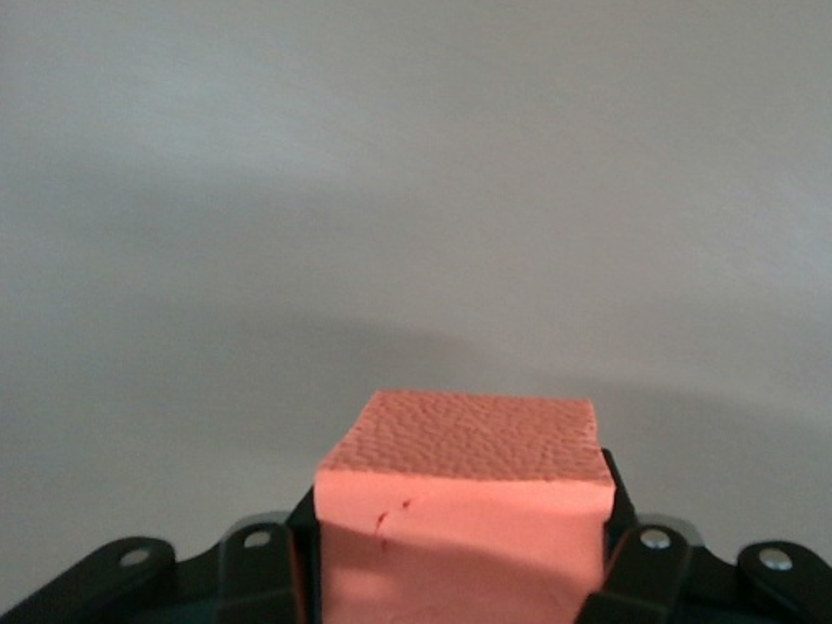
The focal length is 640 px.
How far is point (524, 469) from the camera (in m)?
0.131
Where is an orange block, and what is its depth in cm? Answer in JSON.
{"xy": [463, 502], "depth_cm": 12.4}
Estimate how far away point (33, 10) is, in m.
0.287
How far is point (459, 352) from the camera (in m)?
0.281
